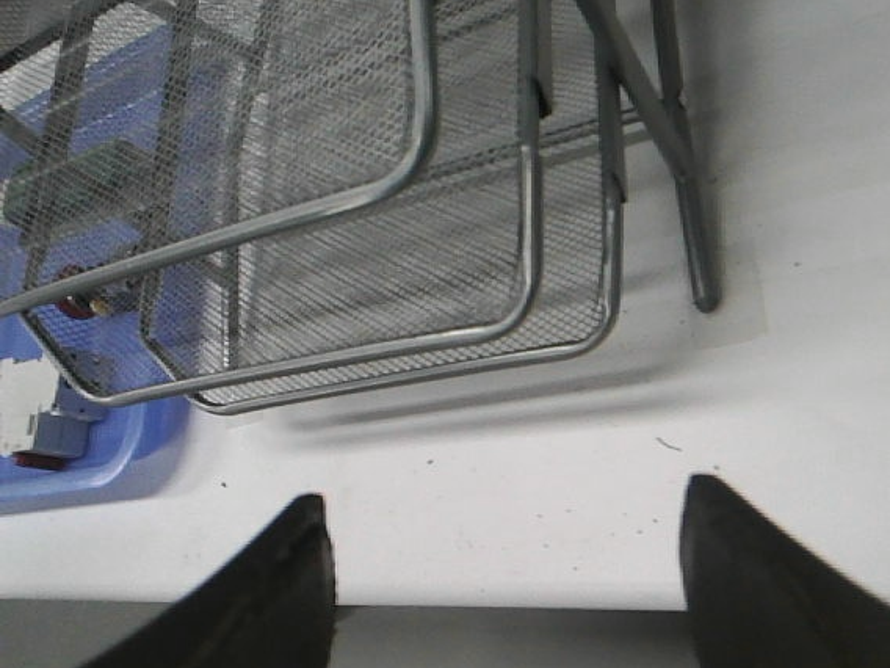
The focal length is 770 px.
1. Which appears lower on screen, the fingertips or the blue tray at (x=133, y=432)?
the fingertips
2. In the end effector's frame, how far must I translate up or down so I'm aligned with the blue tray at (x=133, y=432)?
down 14.4 cm
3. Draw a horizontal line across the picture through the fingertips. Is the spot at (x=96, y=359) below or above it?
above
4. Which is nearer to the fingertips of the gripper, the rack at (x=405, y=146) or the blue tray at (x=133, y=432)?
rack
